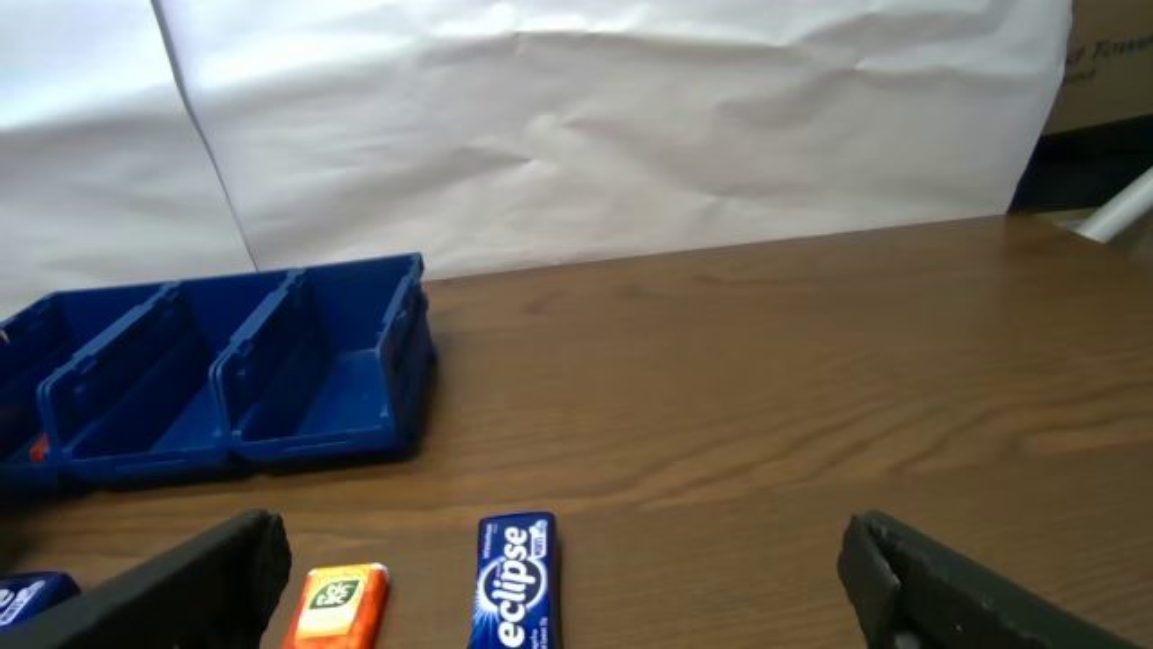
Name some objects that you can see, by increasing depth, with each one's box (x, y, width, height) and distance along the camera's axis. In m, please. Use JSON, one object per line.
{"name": "blue eclipse gum pack", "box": [468, 512, 92, 137], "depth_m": 0.259}
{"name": "orange tic tac box", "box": [283, 564, 106, 85], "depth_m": 0.266}
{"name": "blue plastic bin", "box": [38, 270, 250, 213], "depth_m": 0.399}
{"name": "blue plastic bin", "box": [213, 254, 221, 209], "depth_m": 0.487}

